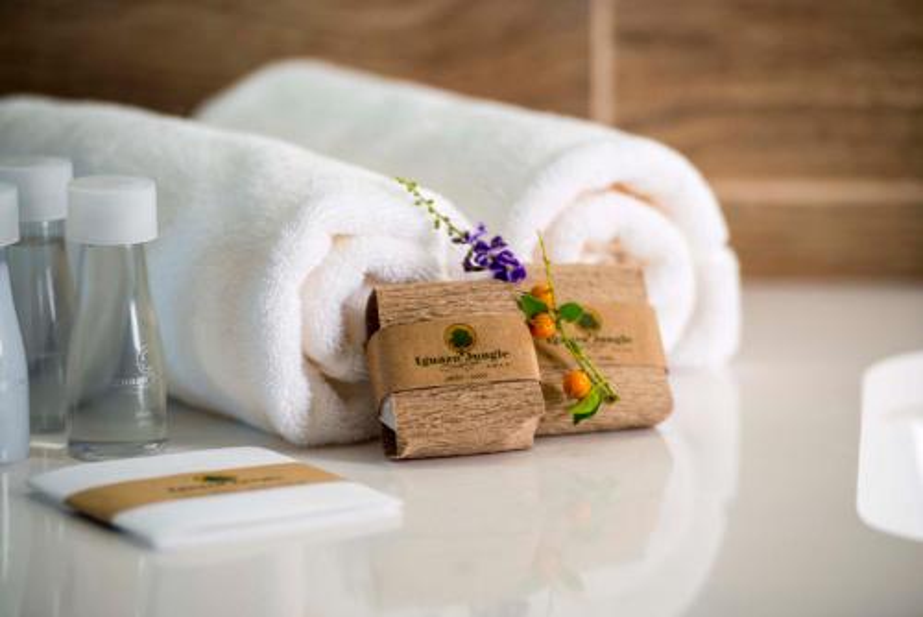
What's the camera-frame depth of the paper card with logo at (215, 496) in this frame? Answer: 0.711m
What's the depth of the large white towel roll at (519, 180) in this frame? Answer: 0.843m
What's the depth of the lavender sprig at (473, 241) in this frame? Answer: 0.800m
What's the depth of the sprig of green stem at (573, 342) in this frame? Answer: 0.806m
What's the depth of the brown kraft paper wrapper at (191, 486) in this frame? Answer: 0.717m
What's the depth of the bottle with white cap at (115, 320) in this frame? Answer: 0.767m
